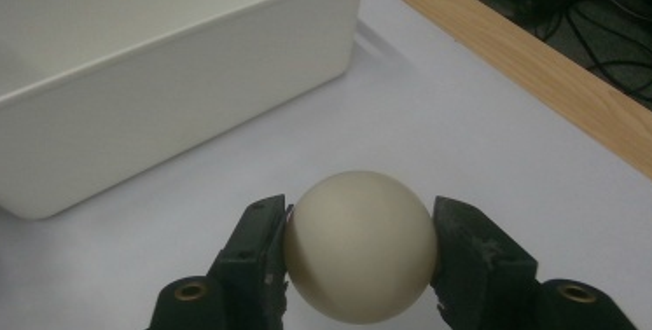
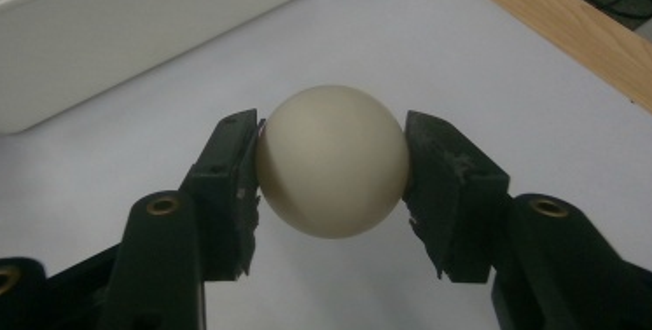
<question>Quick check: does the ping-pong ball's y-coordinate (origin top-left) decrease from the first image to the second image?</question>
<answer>yes</answer>
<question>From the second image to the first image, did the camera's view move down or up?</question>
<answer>up</answer>
